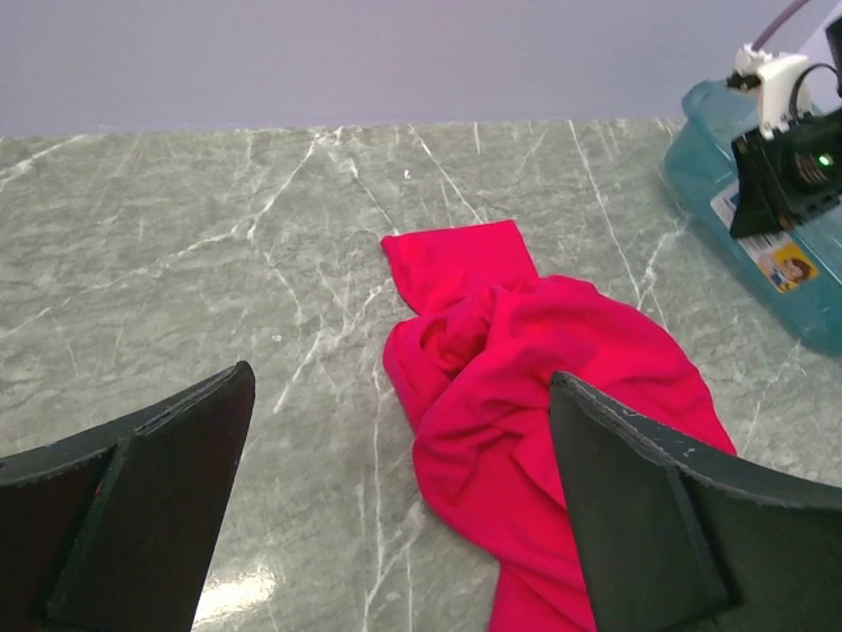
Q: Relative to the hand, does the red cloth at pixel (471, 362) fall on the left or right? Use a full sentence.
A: To reach the red cloth, the hand has to go right.
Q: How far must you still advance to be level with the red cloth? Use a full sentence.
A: Along the tool axis, the red cloth sits beyond the tool tip by 12.6 centimetres.
